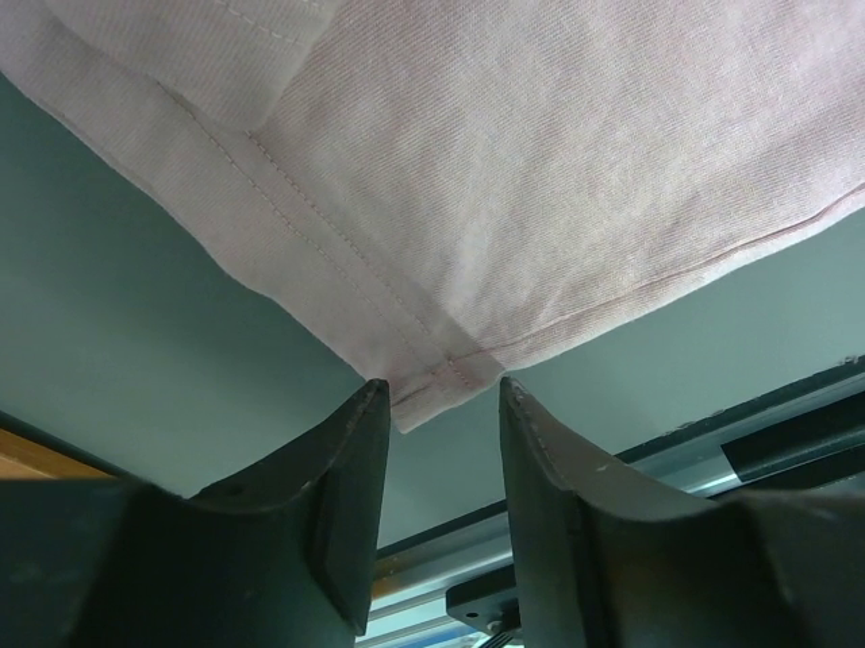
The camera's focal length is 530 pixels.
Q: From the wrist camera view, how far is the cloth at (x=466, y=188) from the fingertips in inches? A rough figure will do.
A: Around 2 inches to the cloth at (x=466, y=188).
